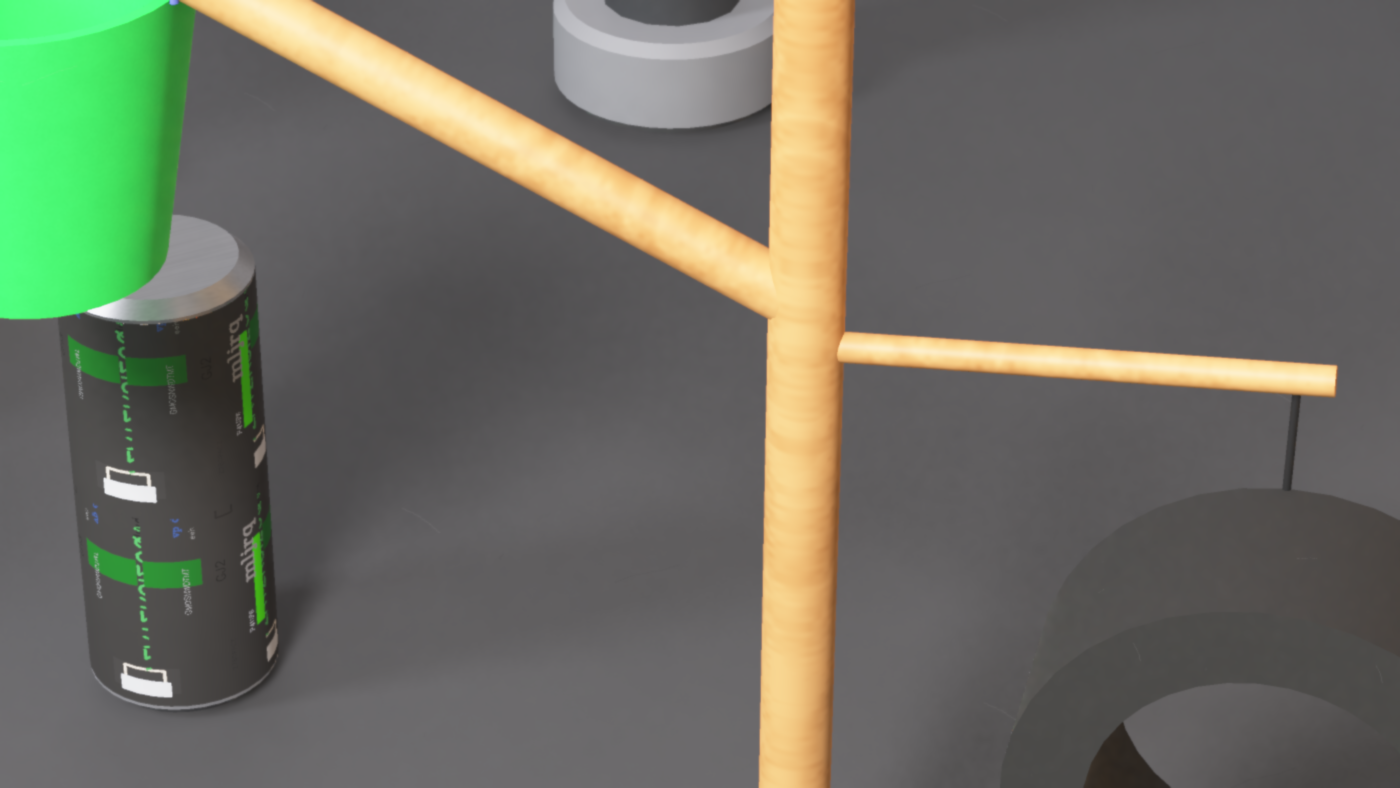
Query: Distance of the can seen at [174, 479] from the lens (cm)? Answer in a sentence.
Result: The can seen at [174, 479] is at a depth of 104.7 centimeters.
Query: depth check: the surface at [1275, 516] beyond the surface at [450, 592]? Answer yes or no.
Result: no
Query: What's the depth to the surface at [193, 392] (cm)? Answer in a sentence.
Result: Seen from the camera, the surface at [193, 392] lies at a depth of 103.5 centimeters.
